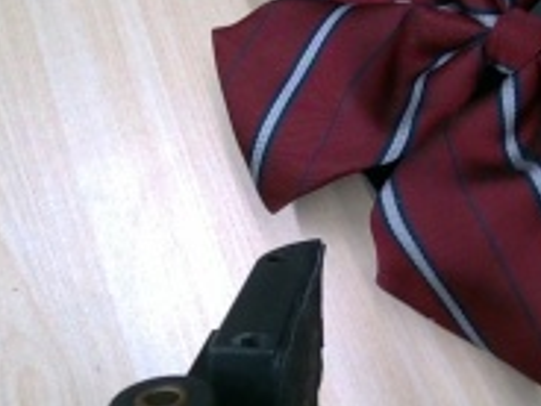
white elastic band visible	No.
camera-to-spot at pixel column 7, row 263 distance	23.9 cm.
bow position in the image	column 492, row 142
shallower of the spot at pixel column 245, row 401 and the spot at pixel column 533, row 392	The spot at pixel column 245, row 401.
